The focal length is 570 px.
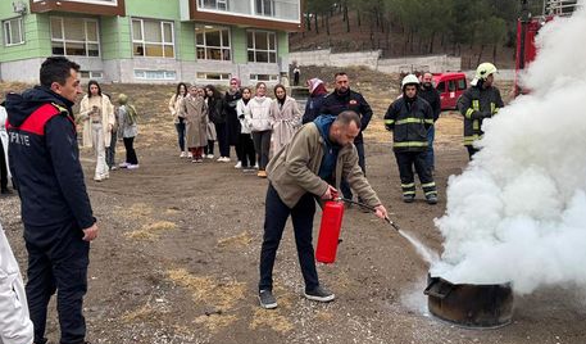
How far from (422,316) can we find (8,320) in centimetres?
327

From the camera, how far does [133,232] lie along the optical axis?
23.0 ft

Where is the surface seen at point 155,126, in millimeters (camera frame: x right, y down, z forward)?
(-4291, -1418, 18200)

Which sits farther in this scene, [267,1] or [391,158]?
[267,1]

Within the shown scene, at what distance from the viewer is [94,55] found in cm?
2677

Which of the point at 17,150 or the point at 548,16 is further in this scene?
the point at 548,16

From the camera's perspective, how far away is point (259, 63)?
105 feet

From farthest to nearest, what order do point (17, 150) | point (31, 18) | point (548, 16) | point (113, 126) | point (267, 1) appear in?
point (267, 1), point (31, 18), point (113, 126), point (548, 16), point (17, 150)

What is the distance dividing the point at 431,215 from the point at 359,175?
302cm

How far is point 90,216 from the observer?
367 centimetres

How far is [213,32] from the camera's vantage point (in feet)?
99.6

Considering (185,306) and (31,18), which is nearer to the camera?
(185,306)

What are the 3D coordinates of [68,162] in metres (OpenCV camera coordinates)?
(-1.37, -0.06, 3.56)

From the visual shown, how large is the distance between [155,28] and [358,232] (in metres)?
23.5

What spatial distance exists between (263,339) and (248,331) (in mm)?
179

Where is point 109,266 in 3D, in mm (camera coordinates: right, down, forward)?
(-1864, 962, 5883)

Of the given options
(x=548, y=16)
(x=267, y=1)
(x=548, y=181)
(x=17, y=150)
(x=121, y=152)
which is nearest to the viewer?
(x=17, y=150)

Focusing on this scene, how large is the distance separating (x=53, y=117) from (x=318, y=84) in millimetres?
4984

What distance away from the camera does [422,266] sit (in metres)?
5.72

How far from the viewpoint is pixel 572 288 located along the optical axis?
4.86 m

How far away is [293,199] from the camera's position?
457 centimetres

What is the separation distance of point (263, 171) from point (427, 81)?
345cm

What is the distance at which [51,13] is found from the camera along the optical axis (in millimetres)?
25115
